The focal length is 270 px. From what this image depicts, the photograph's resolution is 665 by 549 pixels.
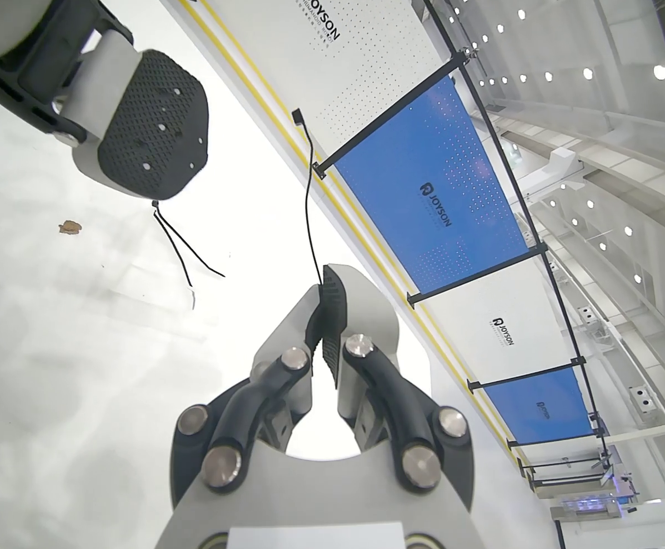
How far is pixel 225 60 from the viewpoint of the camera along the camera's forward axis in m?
1.60

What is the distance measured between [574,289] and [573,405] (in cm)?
260.2

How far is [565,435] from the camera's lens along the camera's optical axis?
10.104 ft

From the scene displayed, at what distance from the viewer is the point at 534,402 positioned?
2.93 m

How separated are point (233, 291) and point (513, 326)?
9.538 ft

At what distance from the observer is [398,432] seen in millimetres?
65

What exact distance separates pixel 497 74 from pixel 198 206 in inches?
264.17

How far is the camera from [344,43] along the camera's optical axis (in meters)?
1.55

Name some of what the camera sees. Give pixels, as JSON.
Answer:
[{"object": "single black zip tie", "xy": [310, 233]}]

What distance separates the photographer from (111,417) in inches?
6.47

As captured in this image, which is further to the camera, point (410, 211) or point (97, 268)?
point (410, 211)

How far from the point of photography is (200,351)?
0.23 m

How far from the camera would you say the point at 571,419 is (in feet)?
9.60

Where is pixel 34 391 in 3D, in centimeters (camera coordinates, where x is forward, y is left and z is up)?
(14.0, 17.0, -6.7)

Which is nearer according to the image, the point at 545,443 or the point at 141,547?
the point at 141,547

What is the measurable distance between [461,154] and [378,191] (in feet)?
2.12

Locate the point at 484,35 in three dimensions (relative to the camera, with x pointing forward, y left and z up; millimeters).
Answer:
(4369, -2653, 4183)

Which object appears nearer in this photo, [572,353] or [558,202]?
[572,353]
